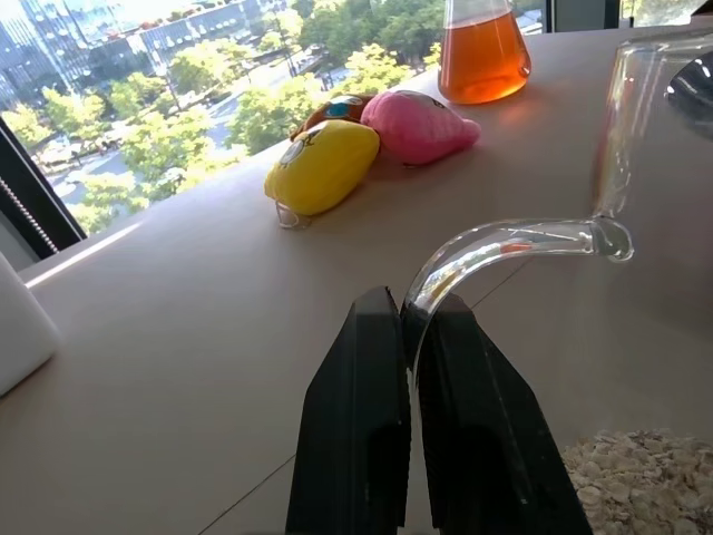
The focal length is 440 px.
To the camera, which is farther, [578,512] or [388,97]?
[388,97]

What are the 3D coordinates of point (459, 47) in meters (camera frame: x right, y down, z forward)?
(0.097, -0.215, 0.426)

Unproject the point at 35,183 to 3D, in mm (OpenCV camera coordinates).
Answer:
(-426, -111, 570)

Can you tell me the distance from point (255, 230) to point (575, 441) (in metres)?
0.28

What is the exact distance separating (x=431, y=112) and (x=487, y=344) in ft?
0.99

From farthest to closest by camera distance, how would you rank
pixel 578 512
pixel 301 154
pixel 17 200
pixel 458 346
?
1. pixel 17 200
2. pixel 301 154
3. pixel 458 346
4. pixel 578 512

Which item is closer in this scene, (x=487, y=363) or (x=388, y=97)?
(x=487, y=363)

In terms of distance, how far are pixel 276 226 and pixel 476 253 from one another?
0.916ft

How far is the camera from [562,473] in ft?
0.19

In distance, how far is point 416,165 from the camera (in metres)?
0.36

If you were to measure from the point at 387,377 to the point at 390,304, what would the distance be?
0.71 inches

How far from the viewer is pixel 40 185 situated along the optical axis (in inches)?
22.60

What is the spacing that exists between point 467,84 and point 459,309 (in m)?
0.42

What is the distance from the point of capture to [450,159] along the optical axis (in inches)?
14.31

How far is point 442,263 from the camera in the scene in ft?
0.28

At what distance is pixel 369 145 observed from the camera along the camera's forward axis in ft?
1.11

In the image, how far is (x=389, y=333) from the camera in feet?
0.25

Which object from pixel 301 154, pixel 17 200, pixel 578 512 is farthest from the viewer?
pixel 17 200

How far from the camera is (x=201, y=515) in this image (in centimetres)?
16.1

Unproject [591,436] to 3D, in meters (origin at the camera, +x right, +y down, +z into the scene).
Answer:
(0.075, 0.055, 0.142)

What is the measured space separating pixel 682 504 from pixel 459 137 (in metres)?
0.29

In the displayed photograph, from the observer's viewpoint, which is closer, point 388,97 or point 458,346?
point 458,346

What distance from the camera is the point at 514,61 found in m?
0.42
